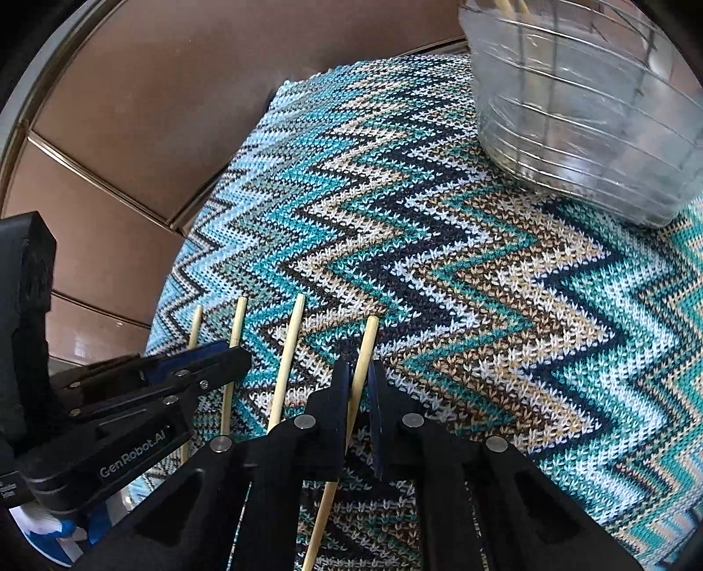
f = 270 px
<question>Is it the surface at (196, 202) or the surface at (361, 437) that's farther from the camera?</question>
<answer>Of the surface at (196, 202) and the surface at (361, 437), the one with the larger depth is the surface at (196, 202).</answer>
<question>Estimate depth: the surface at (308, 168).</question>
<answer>Looking through the camera, the surface at (308, 168) is about 176 mm away.</answer>
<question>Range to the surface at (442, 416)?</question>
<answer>In camera coordinates, the surface at (442, 416) has a depth of 100 mm.</answer>
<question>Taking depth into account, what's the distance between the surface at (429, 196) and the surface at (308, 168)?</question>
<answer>Measured in 3D, the distance from the surface at (429, 196) to the surface at (308, 168) is 94 mm.</answer>
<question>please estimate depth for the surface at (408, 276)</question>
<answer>The z-distance from the camera to the surface at (408, 276) is 124 mm.</answer>
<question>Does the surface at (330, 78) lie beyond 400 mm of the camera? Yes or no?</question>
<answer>No</answer>
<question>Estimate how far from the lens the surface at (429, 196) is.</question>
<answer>Looking through the camera, the surface at (429, 196) is about 132 mm away.</answer>
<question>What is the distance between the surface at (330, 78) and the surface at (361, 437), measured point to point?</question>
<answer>The surface at (361, 437) lies at a distance from the surface at (330, 78) of about 314 mm.</answer>
